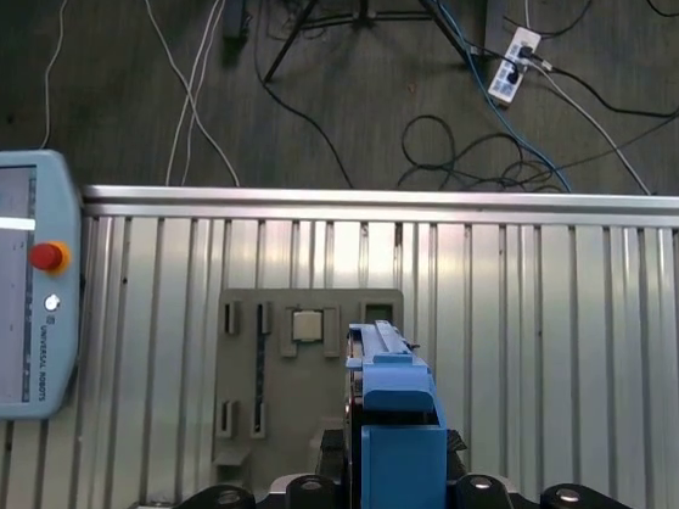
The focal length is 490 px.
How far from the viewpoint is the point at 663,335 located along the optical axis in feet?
1.72

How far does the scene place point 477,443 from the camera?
52.1 centimetres

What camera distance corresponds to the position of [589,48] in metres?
1.44

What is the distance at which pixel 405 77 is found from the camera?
1460mm

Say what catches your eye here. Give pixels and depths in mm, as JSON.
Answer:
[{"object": "small square chip", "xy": [304, 324], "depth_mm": 531}, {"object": "teach pendant", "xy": [20, 286], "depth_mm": 540}, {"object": "disk", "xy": [389, 425], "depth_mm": 117}, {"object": "grey fixture", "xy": [242, 370], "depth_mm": 537}]

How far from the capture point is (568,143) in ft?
4.62

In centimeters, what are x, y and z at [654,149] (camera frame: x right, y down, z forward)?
(93.1, -31.2, 139.3)

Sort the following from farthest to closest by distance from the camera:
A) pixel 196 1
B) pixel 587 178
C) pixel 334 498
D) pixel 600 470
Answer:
pixel 196 1 > pixel 587 178 > pixel 600 470 > pixel 334 498

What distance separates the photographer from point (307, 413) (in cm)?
52.7

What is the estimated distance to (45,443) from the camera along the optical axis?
552 mm

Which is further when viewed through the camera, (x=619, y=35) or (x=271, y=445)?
(x=619, y=35)

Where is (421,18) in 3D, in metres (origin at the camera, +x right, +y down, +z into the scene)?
(0.251, -0.719, 1.476)

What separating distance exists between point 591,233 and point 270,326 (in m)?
0.38

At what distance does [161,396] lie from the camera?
1.797ft

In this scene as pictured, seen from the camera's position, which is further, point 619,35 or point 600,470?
point 619,35

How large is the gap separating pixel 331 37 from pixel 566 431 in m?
1.33

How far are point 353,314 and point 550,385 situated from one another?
23.4 cm

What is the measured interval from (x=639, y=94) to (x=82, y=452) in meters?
1.63
